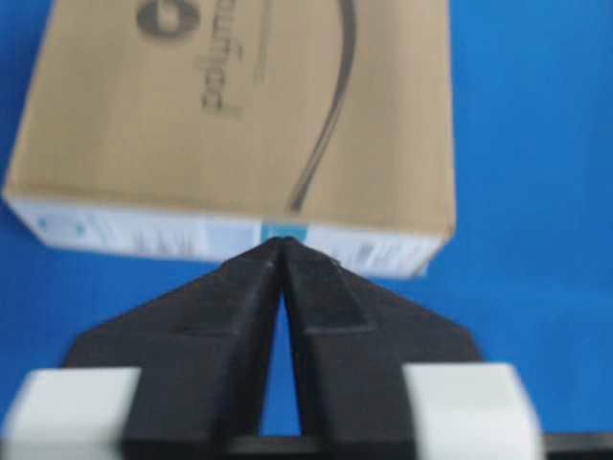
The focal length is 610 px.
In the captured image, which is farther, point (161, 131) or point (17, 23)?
point (17, 23)

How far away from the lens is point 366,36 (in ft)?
1.036

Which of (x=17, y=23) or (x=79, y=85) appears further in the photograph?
(x=17, y=23)

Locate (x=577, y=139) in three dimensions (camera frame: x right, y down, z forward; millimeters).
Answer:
(186, -57, 400)

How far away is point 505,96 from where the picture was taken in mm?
408

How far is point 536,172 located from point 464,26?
120mm

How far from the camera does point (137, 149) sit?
0.922ft

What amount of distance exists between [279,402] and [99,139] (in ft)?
0.527

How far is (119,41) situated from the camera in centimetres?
30.0

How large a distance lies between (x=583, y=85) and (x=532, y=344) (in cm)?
19.1

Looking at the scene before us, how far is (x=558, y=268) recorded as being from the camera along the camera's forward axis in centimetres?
36.3

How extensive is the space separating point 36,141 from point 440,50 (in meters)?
0.205

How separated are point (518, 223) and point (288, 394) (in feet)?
0.571

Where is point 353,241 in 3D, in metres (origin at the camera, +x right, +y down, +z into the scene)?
(0.028, 0.007, 0.297)

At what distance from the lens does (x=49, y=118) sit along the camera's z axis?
0.282 meters

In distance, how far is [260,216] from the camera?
0.277 metres

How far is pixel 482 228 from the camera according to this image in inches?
14.51

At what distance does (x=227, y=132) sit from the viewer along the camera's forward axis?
28.8 cm

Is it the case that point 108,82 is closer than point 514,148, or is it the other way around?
point 108,82

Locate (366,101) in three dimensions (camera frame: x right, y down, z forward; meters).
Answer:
(0.035, -0.062, 0.301)

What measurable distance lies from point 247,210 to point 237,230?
0.068 feet
